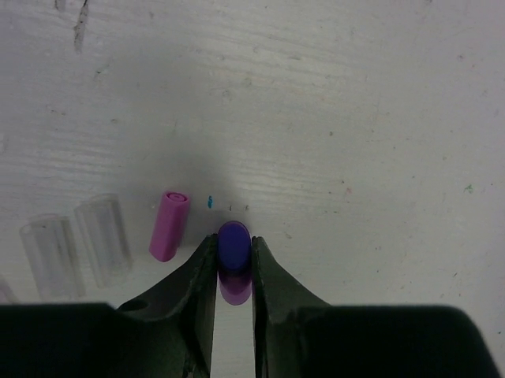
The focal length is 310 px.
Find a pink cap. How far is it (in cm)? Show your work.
Pixel: (170, 225)
Opposite edges: (161, 260), (178, 193)
Size in the image = sqrt((178 - 161)**2 + (260 - 193)**2) = 69 px
Real size ~ 3.2 cm
Depth = focal length * real size / size in the image = 310 * 3.2 / 69 = 14.4 cm
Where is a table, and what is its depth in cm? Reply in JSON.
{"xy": [355, 119], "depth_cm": 14.8}
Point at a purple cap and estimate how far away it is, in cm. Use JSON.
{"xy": [233, 239], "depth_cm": 13.6}
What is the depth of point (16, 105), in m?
0.11
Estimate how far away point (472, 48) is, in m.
0.15
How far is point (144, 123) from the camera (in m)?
0.12
